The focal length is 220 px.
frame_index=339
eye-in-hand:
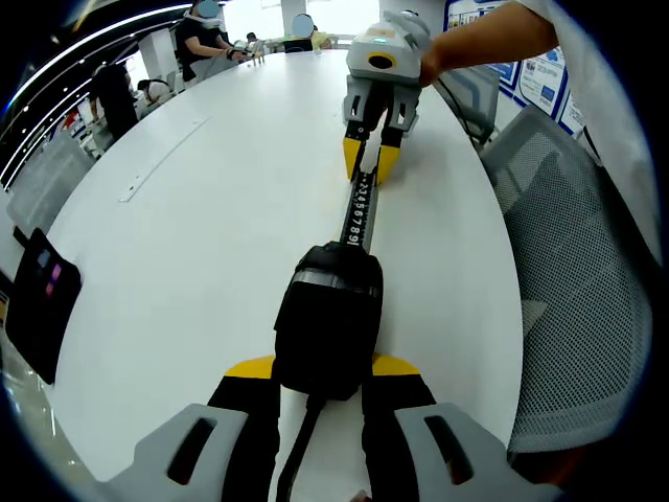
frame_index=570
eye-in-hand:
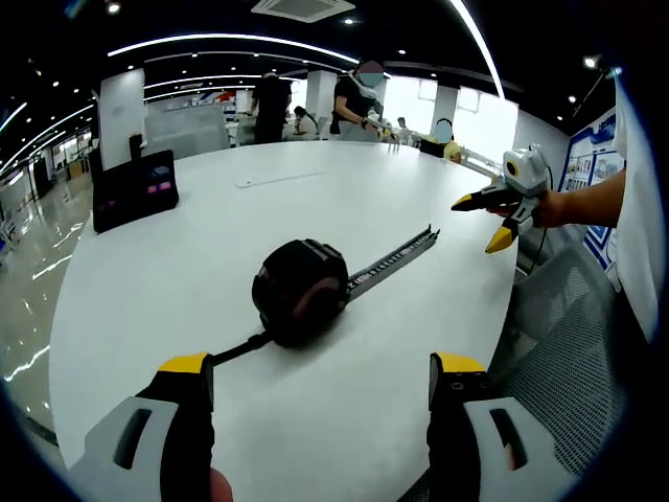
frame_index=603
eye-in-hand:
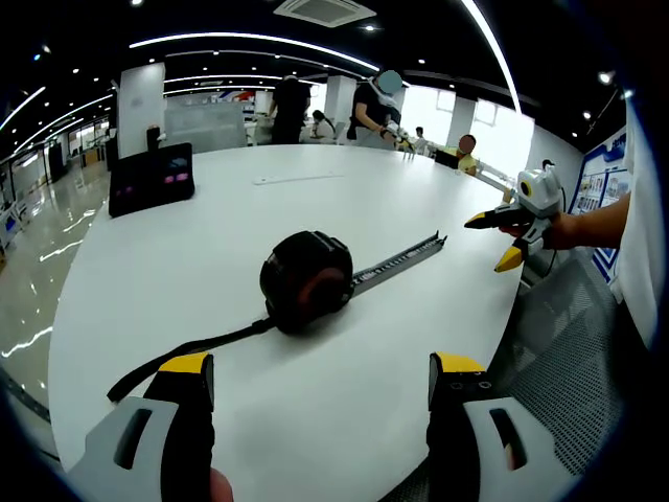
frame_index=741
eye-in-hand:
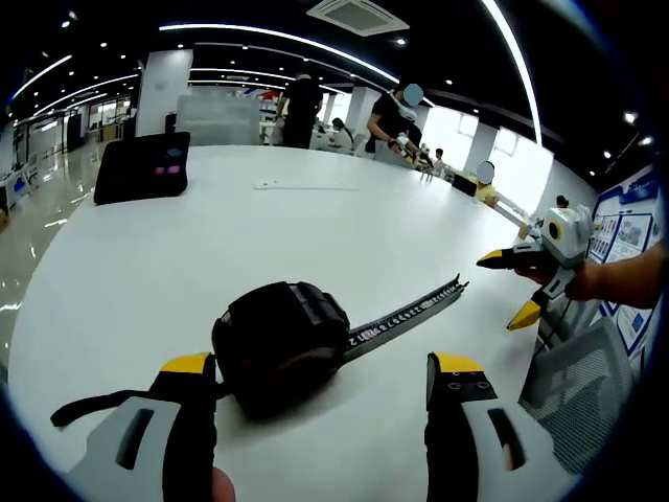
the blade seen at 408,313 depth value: 9.3 in.
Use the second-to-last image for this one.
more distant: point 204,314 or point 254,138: Point 254,138.
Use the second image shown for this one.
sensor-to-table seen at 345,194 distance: 20.6 in.
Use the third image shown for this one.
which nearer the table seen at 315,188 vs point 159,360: Point 159,360.
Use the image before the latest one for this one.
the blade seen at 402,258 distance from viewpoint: 12.5 in.
